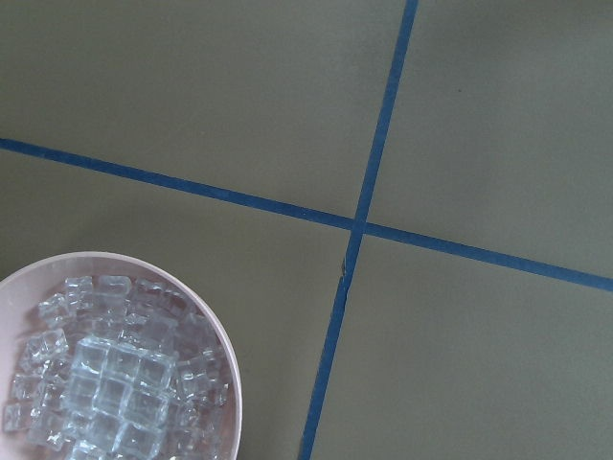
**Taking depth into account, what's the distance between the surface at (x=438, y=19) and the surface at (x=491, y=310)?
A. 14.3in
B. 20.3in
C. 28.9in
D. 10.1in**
D

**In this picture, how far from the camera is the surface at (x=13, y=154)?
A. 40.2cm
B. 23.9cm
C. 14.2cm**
A

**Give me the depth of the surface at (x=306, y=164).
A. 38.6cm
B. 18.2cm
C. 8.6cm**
A

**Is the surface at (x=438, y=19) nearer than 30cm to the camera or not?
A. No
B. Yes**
A

